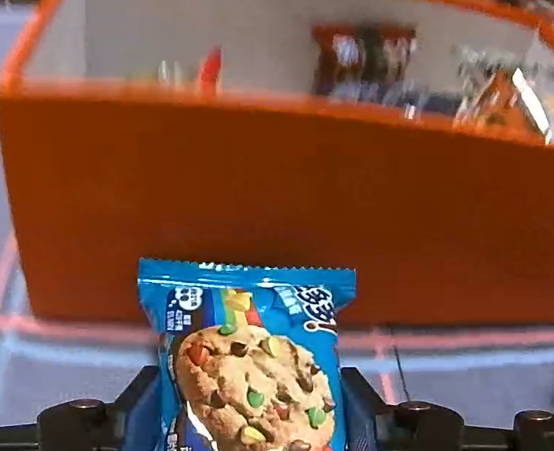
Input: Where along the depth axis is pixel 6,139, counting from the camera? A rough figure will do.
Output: Pixel 6,139 sits 15 centimetres from the camera.
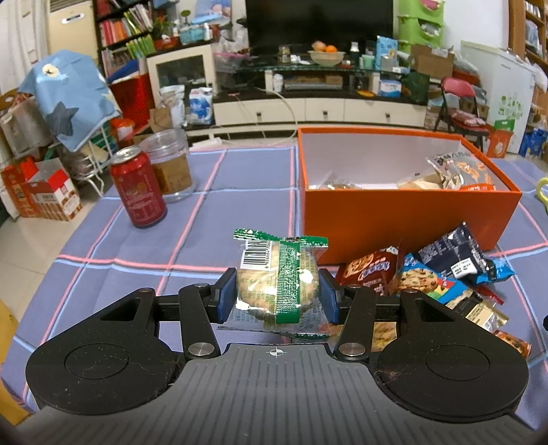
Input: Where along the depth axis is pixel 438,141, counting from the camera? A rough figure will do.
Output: Pixel 438,141 sits 35 centimetres from the camera.
